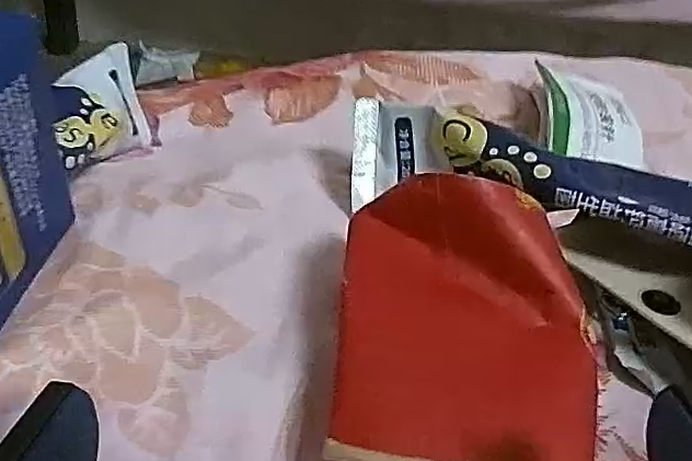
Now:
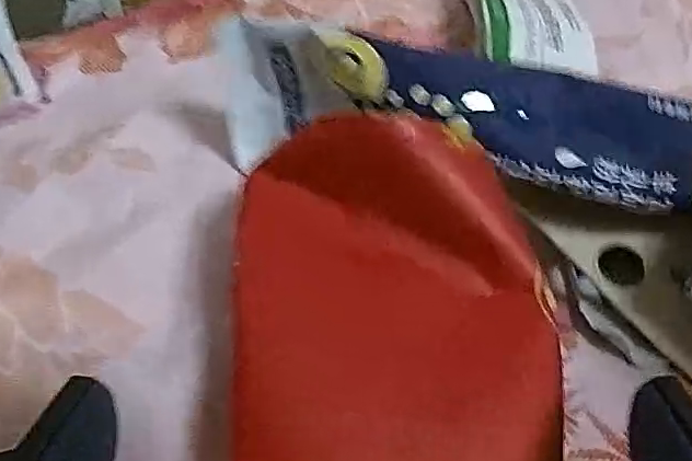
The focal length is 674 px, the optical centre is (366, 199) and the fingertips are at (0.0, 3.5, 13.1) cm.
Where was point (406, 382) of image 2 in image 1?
[474, 385]
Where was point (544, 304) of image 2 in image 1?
[586, 339]
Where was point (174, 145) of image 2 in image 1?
[278, 192]
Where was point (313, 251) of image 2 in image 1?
[406, 278]
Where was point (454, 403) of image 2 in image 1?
[510, 411]
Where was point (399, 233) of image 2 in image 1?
[473, 272]
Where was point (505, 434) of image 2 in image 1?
[550, 436]
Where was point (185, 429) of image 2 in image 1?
[285, 416]
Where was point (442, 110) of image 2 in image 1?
[514, 178]
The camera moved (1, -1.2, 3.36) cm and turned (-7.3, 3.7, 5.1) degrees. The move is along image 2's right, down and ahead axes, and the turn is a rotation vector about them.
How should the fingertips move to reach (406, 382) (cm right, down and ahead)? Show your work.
Same point in image 1: (474, 385)
Lens distortion: small
Corrected for the turn = (474, 385) rotated by (7.3, -3.7, -5.1) degrees = (439, 286)
Shift in y = 286 − 382 = -96 px
Pixels from centre = 286 − 199 = 87 px
Depth = (focal length × move down − pixels from centre × move ahead) / shift = (674 × (-1.2) − 87 × 3.36) / (-96) = (-808.8 − 292.32) / (-96) = -1101.12 / (-96) = 11.5 cm
Right of the camera = (x − centre x) × depth / focal length = (406 − 366) × 11.5 / 674 = 0.7 cm
Down from the camera = (y − centre y) × depth / focal length = (382 − 199) × 11.5 / 674 = 3.1 cm
From the fingertips = (right, down, depth) − fingertips = (0.7, 3.1, 11.5) − (0.0, 3.5, 13.1) = (0.7, -0.4, -1.6) cm
If I closed now, would that point be between the fingertips? yes
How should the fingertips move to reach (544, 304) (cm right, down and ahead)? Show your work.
Same point in image 1: (586, 339)
Lens distortion: large, but it mostly cancels out here
Corrected for the turn = (586, 339) rotated by (7.3, -3.7, -5.1) degrees = (543, 232)
Shift in y = 232 − 304 = -72 px
Pixels from centre = 232 − 199 = 33 px
Depth = (focal length × move down − pixels from centre × move ahead) / shift = (674 × (-1.2) − 33 × 3.36) / (-72) = (-808.8 − 110.88) / (-72) = -919.68 / (-72) = 12.8 cm
Right of the camera ≈ 3.5 cm
Down from the camera ≈ 2.1 cm
From the fingertips = (right, down, depth) − fingertips = (3.5, 2.1, 12.8) − (0.0, 3.5, 13.1) = (3.5, -1.4, -0.3) cm
If I closed now, would that point be between the fingertips? maybe
